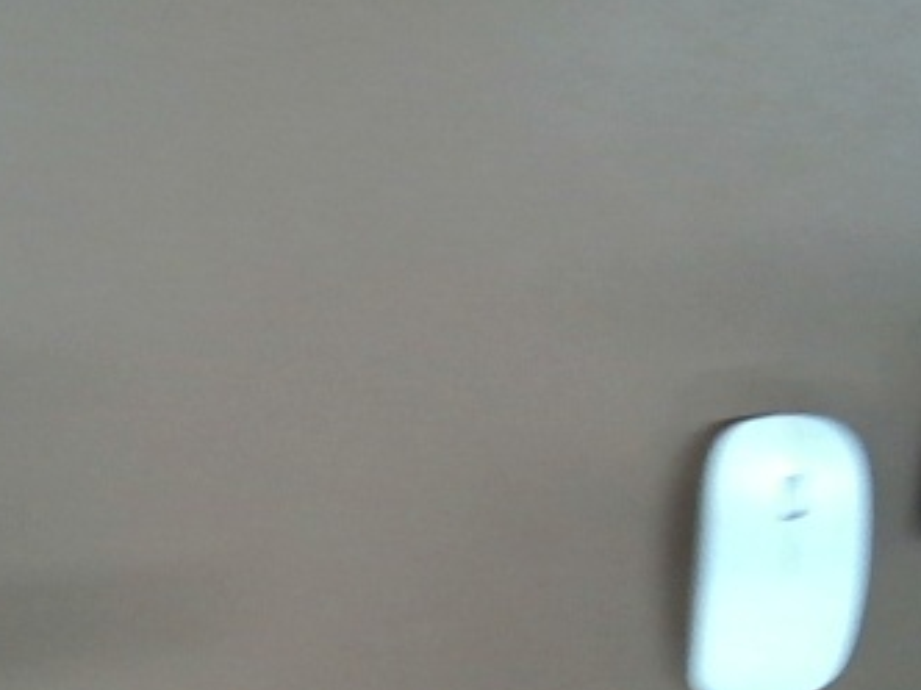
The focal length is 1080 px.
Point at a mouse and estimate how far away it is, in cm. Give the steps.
Pixel: (783, 563)
Endpoints: (699, 555), (870, 567)
Span in the image = sqrt((870 - 699)^2 + (567 - 555)^2) = 171 px
Actual span ≈ 6.2 cm
Distance from the camera = focal length * actual span / span in the image = 1080 * 6.2 / 171 = 39.2 cm
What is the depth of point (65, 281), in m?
0.37
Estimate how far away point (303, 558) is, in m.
0.40
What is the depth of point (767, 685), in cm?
40.2
